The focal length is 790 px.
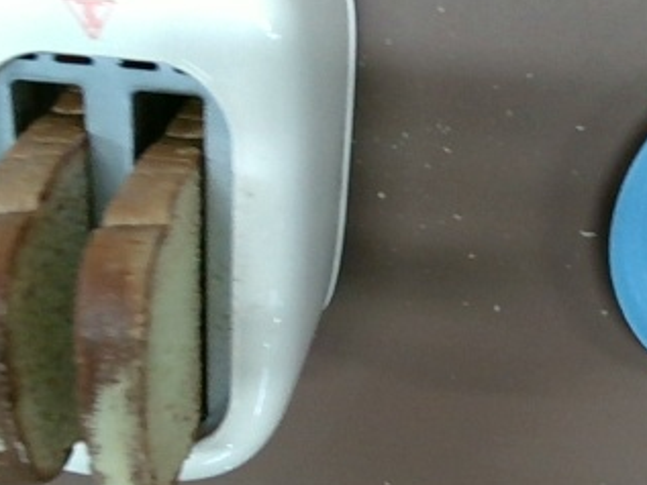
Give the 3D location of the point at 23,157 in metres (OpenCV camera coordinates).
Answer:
(-0.094, -0.027, 0.262)

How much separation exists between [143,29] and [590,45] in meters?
0.24

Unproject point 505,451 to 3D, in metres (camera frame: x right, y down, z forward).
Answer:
(0.115, 0.132, 0.491)

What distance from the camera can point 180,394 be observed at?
0.28 meters

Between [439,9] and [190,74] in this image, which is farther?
[439,9]

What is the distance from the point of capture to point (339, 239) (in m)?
0.43

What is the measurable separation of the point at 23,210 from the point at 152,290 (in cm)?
4.8

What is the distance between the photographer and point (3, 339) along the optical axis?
232 millimetres

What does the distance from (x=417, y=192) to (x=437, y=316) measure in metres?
0.08

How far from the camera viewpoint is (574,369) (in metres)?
0.47

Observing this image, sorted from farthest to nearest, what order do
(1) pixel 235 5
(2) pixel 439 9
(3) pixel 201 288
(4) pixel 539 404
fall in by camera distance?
(4) pixel 539 404, (2) pixel 439 9, (3) pixel 201 288, (1) pixel 235 5

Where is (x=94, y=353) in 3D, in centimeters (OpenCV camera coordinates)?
(-6.1, 3.0, 22.5)

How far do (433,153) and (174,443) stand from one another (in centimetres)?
22.1

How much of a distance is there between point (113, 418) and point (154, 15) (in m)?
0.13

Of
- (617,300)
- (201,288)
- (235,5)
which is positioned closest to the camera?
(235,5)

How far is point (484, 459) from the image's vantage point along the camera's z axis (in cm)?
49.6

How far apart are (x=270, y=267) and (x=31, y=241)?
8.0 centimetres

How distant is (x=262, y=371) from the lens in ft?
1.00

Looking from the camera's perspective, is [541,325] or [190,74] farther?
[541,325]

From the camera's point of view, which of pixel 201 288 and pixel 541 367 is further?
pixel 541 367

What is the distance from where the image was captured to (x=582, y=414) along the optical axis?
0.47 meters

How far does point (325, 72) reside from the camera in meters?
0.32

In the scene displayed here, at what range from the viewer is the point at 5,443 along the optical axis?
0.807 ft
